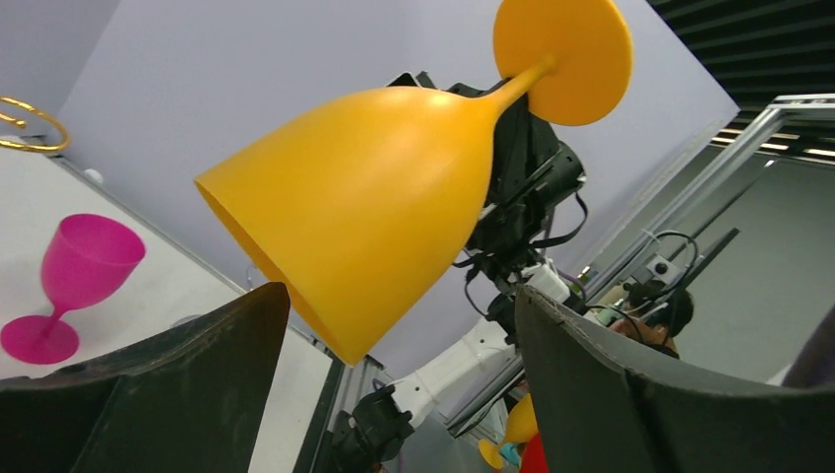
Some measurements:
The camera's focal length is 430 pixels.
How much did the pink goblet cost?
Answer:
Can't tell from a photo.
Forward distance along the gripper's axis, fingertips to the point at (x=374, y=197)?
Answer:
0.3 in
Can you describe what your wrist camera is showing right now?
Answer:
A yellow plastic goblet is tilted between two dark gripper fingers, above a white tabletop where a pink goblet stands. A gold-coloured ring shape is at the left edge. Behind them are a white and black robot arm, a pale wall and some metal framing.
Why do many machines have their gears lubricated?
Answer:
Lubrication reduces friction and wear between the gear teeth.
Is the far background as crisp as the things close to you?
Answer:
No, it's a bit blurrier.
